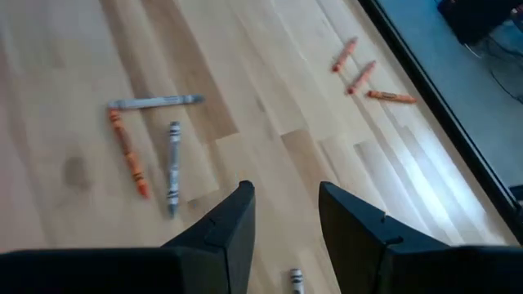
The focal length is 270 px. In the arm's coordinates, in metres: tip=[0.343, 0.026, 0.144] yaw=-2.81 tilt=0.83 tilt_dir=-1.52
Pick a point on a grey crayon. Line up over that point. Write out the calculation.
Grey crayon: pixel (185, 99)
Where the gripper would land: (227, 233)
Offset right in the image ≈ -0.056 m
Offset up in the image ≈ 0.133 m
Image right, in the arm's axes = (cos(yaw), sin(yaw)) = (cos(-2.81), sin(-2.81)) = (-0.946, -0.326)
Image up, in the arm's axes = (-sin(yaw), cos(yaw)) = (0.326, -0.946)
Move = offset right × image right + offset up × image up = -0.056 × (-0.946, -0.326) + 0.133 × (0.326, -0.946) = (0.096, -0.108) m
New position = tip + move = (0.343, 0.026) + (0.096, -0.108) = (0.439, -0.082) m
Length of the move = √(0.096² + (-0.108)²) = 0.144 m
Lined up before the move (within 0.02 m)? 0.144 ≥ 0.02, so no
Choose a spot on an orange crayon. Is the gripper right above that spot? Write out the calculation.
Orange crayon: pixel (115, 118)
Where the gripper would land: (227, 233)
Offset right in the image ≈ -0.114 m
Offset up in the image ≈ 0.095 m
Image right, in the arm's axes = (cos(yaw), sin(yaw)) = (cos(-2.81), sin(-2.81)) = (-0.946, -0.326)
Image up, in the arm's axes = (-sin(yaw), cos(yaw)) = (0.326, -0.946)
Move = offset right × image right + offset up × image up = -0.114 × (-0.946, -0.326) + 0.095 × (0.326, -0.946) = (0.139, -0.053) m
New position = tip + move = (0.343, 0.026) + (0.139, -0.053) = (0.482, -0.027) m
Length of the move = √(0.139² + (-0.053)²) = 0.149 m
Lined up (within 0.02 m)? 0.149 ≥ 0.02, so no
